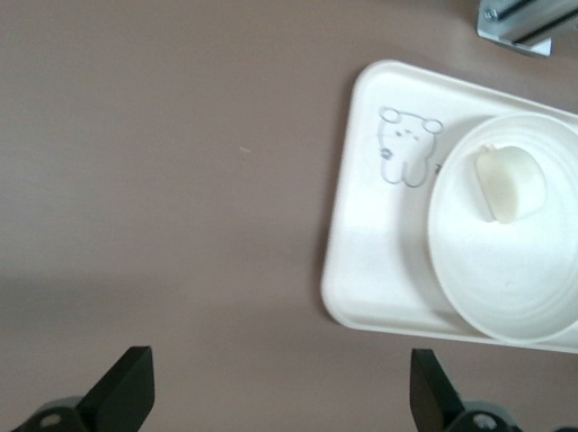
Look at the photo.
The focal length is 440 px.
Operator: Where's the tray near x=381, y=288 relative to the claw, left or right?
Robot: right
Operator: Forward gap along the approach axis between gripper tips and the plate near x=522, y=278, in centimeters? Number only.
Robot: 24.4
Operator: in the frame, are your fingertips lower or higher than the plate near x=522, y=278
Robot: lower
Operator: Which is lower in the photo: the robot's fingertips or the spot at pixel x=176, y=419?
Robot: the spot at pixel x=176, y=419
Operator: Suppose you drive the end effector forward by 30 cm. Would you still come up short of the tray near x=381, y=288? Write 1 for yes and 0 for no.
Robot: 0
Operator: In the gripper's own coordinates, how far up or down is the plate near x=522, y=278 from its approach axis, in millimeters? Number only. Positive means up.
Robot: -24
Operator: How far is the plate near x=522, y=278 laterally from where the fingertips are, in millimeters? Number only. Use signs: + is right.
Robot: 211
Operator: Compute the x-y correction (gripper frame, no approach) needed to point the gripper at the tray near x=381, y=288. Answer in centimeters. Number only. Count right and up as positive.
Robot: (7.2, -2.3)
